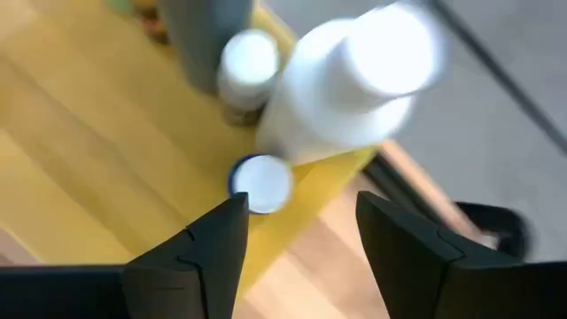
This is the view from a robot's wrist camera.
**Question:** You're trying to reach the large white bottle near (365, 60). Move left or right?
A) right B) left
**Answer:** A

